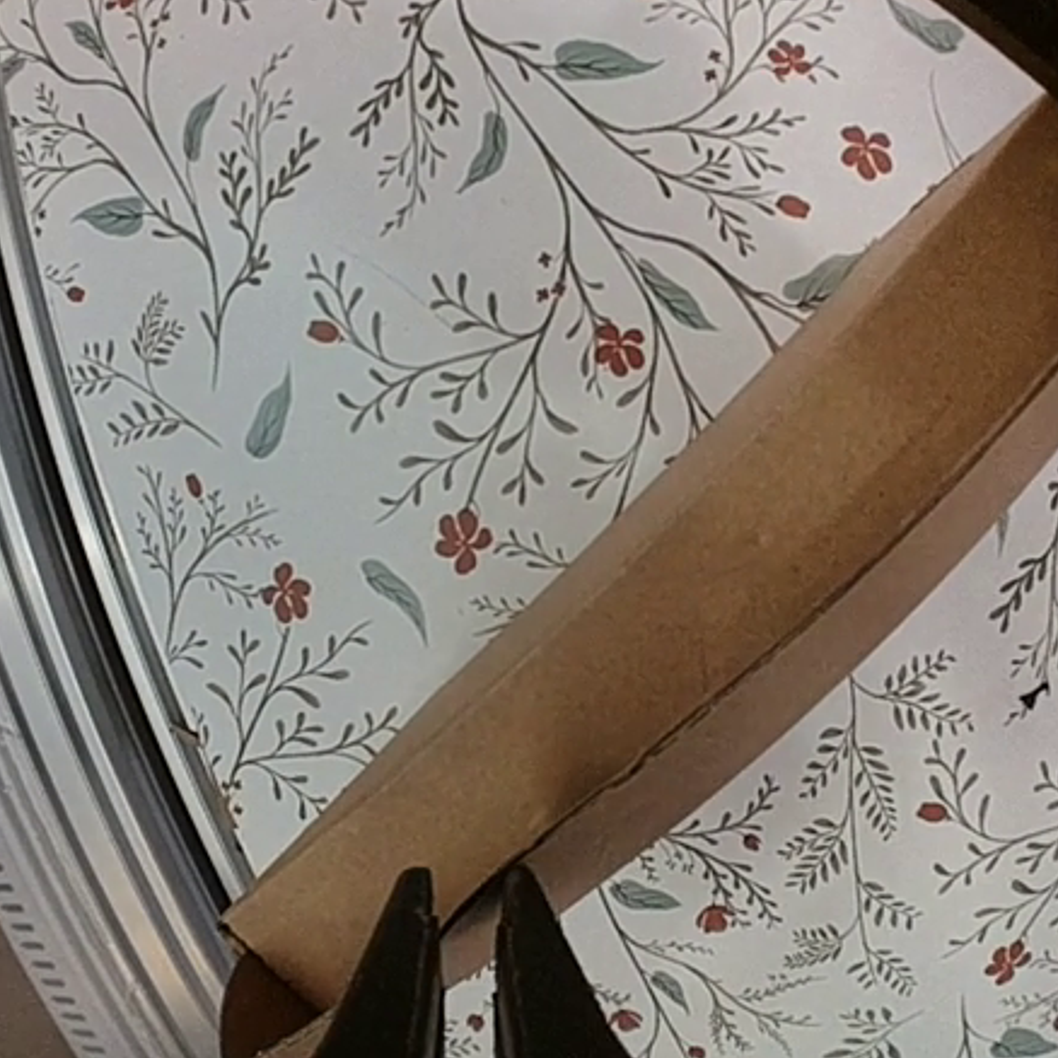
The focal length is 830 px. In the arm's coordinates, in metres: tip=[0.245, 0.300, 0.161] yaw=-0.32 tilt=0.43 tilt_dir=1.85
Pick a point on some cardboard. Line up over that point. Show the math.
Cardboard: at (890, 433)
Going straight down, the gripper lands at: (495, 835)
Gap right in the image ≈ 0.052 m
Gap up in the image ≈ 0.056 m
Image right, in the arm's axes = (cos(yaw), sin(yaw)) = (cos(-0.32), sin(-0.32)) = (0.949, -0.315)
Image up, in the arm's axes = (-sin(yaw), cos(yaw)) = (0.315, 0.949)
Move = gap right * image right + gap up * image up = 0.052 * (0.949, -0.315) + 0.056 * (0.315, 0.949) = (0.067, 0.037) m
New position = tip + move = (0.245, 0.300) + (0.067, 0.037) = (0.312, 0.337) m
Distance to move = sqrt(0.067^2 + 0.037^2) = 0.077 m
Lined up already (within 0.02 m)? 0.077 >= 0.02, so no
